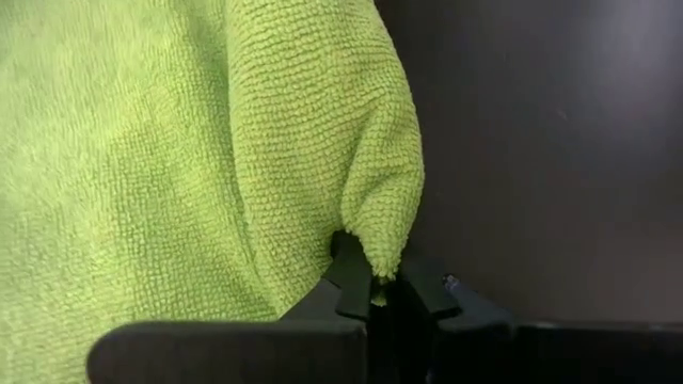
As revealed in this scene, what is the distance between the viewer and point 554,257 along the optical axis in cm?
10.1

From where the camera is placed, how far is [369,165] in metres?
0.098

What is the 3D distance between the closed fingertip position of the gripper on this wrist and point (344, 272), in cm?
3.5

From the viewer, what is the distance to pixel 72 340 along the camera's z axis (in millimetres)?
99

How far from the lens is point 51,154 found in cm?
11.3

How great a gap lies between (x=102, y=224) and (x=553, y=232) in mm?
137

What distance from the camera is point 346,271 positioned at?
77 mm

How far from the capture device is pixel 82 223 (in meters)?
0.106

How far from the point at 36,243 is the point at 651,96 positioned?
0.201 meters

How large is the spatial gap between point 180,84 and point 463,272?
0.355 ft

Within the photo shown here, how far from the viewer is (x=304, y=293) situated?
0.326 feet

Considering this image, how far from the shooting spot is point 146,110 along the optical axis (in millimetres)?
114

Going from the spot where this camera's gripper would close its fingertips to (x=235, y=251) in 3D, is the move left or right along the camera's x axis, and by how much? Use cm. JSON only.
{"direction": "left", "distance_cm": 4.4}

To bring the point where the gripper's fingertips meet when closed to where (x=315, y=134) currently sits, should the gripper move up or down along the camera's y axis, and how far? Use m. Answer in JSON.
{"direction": "up", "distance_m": 0.036}

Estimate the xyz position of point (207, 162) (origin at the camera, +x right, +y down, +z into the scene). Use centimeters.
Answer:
(-4.4, -1.0, 11.0)

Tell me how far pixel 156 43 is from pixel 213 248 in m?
0.074

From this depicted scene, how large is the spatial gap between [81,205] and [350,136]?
8.7cm

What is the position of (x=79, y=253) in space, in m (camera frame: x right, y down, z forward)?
(-0.081, 0.018, 0.105)

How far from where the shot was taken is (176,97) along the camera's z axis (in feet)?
0.373

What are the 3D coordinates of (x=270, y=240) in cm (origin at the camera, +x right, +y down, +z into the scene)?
(-2.1, 1.3, 9.8)

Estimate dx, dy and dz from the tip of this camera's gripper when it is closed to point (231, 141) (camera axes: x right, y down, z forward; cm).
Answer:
(-4.7, -3.7, 0.3)
